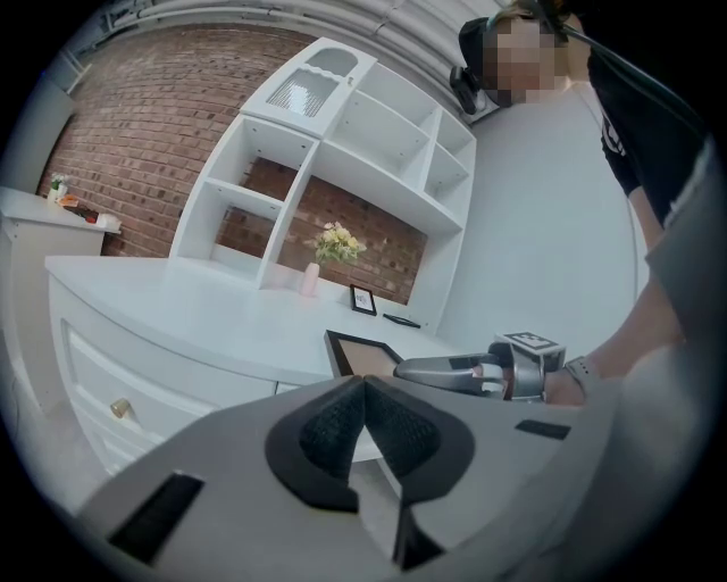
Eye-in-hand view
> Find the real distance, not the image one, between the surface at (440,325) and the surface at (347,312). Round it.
0.72 m
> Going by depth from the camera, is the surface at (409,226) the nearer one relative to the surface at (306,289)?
no
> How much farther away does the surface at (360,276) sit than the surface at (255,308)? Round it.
0.59 m
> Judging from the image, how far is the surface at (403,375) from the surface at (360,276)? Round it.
0.73 m
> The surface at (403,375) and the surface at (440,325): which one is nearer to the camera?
the surface at (403,375)
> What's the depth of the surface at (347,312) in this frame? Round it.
0.58 m
